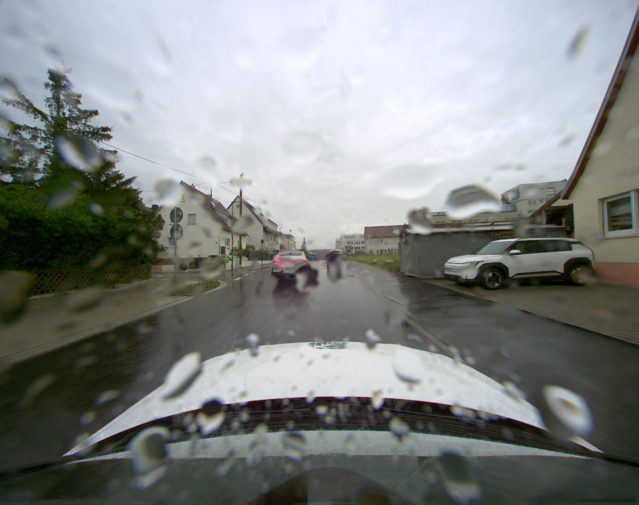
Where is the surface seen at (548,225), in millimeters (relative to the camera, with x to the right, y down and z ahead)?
(9637, -1101, 10243)

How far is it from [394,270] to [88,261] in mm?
15039

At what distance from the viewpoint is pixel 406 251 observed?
480 inches

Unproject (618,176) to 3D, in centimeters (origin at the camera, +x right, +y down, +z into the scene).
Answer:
(924, -231, 749)

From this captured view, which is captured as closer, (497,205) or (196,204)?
(196,204)

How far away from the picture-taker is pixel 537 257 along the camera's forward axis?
7.44 m

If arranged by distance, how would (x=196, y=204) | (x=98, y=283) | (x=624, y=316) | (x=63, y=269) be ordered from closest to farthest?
(x=624, y=316), (x=63, y=269), (x=98, y=283), (x=196, y=204)

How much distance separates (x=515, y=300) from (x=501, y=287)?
2023 millimetres

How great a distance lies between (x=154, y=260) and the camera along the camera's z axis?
12867mm

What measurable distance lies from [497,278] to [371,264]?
1649 centimetres

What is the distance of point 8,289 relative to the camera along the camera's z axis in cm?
669

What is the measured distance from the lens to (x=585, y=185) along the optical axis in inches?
343

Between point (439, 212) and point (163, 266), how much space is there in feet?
247

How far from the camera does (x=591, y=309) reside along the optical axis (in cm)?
471

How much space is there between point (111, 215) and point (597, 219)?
1717 cm

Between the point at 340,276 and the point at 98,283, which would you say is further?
the point at 340,276

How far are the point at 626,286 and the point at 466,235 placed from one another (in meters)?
4.65

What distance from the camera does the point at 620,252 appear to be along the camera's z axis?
7.53 metres

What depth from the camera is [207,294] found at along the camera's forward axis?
891 cm

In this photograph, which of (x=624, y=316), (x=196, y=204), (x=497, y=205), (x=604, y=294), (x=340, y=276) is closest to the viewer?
(x=624, y=316)

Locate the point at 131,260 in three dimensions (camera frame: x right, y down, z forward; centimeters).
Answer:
(-875, 42, 1085)

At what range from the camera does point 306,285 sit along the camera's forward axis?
11.4 metres

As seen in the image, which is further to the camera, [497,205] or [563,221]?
[497,205]
